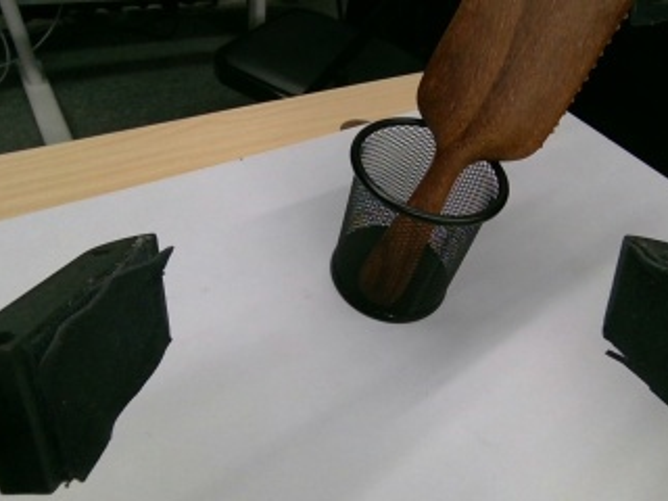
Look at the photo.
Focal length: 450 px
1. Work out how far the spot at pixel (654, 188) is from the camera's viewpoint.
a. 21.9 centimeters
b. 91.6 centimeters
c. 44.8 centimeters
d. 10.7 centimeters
c.
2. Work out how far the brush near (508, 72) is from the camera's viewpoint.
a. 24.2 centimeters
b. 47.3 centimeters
a.
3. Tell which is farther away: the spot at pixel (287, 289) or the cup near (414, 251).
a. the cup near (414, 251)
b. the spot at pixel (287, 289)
b.
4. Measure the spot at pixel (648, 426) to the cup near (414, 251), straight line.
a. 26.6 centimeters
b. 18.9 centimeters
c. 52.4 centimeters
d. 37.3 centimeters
b.
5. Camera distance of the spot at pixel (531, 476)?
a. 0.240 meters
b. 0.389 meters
a.
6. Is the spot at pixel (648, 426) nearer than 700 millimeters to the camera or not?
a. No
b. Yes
b.
